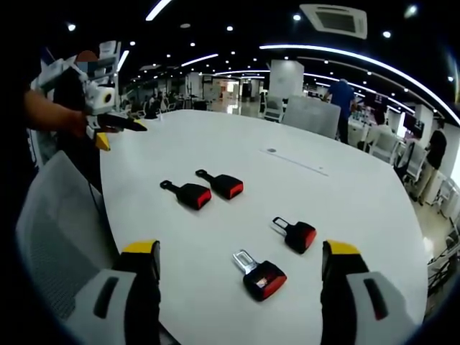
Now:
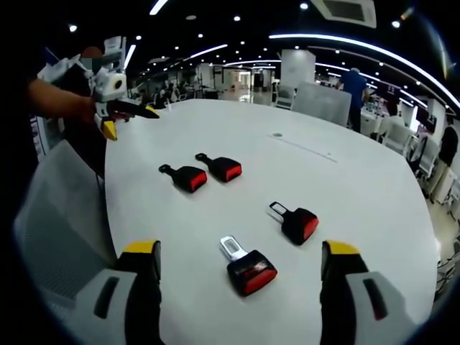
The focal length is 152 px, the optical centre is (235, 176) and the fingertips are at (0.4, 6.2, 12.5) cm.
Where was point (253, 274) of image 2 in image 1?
[268, 282]
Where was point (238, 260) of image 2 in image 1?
[252, 271]
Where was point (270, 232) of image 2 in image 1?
[274, 244]
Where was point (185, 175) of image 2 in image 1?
[189, 192]
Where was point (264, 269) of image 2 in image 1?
[276, 277]
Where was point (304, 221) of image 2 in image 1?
[304, 233]
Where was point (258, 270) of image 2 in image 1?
[271, 278]
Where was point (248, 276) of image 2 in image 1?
[263, 283]
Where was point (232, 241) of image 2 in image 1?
[244, 255]
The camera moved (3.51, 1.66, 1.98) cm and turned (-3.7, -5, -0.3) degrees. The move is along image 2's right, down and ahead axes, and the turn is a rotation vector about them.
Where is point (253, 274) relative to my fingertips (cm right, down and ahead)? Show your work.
In image 1: (268, 282)
Lens distortion: too large to triangulate
Estimated depth ≈ 14.2 cm
Right of the camera ≈ 1.9 cm
Down from the camera ≈ 10.8 cm
Offset = (right, down, depth) - fingertips = (1.9, 10.8, 14.2) - (0.4, 6.2, 12.5) = (1.5, 4.6, 1.7) cm
Would the fingertips close on that exact spot? no
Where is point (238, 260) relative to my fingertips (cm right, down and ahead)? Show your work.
In image 1: (252, 271)
Lens distortion: too large to triangulate
Estimated depth ≈ 16.3 cm
Right of the camera ≈ 0.3 cm
Down from the camera ≈ 10.1 cm
Offset = (right, down, depth) - fingertips = (0.3, 10.1, 16.3) - (0.4, 6.2, 12.5) = (-0.1, 3.9, 3.8) cm
Would the fingertips close on that exact spot? no
